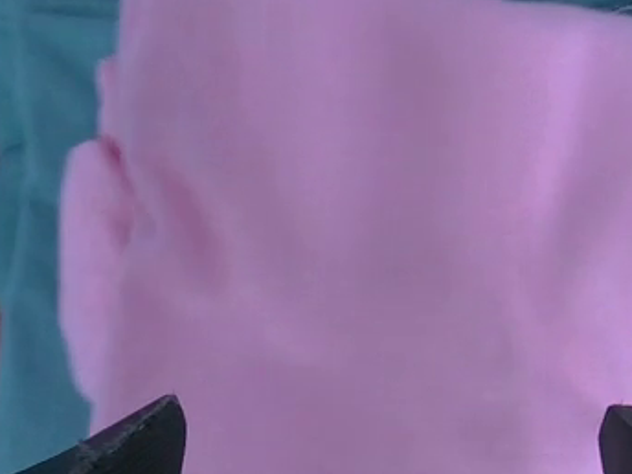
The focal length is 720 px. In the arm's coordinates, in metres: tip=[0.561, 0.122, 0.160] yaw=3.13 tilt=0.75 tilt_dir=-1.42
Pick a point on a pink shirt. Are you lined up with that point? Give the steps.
Pink shirt: pixel (451, 305)
Spot straight below the gripper: (429, 367)
Offset right in the picture ≈ 0.006 m
Offset up in the picture ≈ 0.017 m
Picture right, in the arm's axes = (cos(yaw), sin(yaw)) = (cos(3.13), sin(3.13)) = (-1.000, 0.012)
Picture up, in the arm's axes = (-sin(yaw), cos(yaw)) = (-0.012, -1.000)
Move = offset right × picture right + offset up × picture up = 0.006 × (-1.000, 0.012) + 0.017 × (-0.012, -1.000) = (-0.006, -0.017) m
Goal = tip + move = (0.561, 0.122) + (-0.006, -0.017) = (0.555, 0.105) m
Distance to move = √((-0.006)² + (-0.017)²) = 0.018 m
Lined up (within 0.02 m)? 0.018 < 0.02, so yes
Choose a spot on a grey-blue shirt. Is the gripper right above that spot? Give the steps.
Grey-blue shirt: pixel (19, 214)
Spot straight below the gripper: (429, 367)
Offset right in the picture ≈ -0.142 m
Offset up in the picture ≈ 0.044 m
Picture right, in the arm's axes = (cos(yaw), sin(yaw)) = (cos(3.13), sin(3.13)) = (-1.000, 0.012)
Picture up, in the arm's axes = (-sin(yaw), cos(yaw)) = (-0.012, -1.000)
Move = offset right × picture right + offset up × picture up = -0.142 × (-1.000, 0.012) + 0.044 × (-0.012, -1.000) = (0.141, -0.046) m
Goal = tip + move = (0.561, 0.122) + (0.141, -0.046) = (0.702, 0.076) m
Distance to move = √(0.141² + (-0.046)²) = 0.148 m
Lined up (within 0.02 m)? 0.148 ≥ 0.02, so no
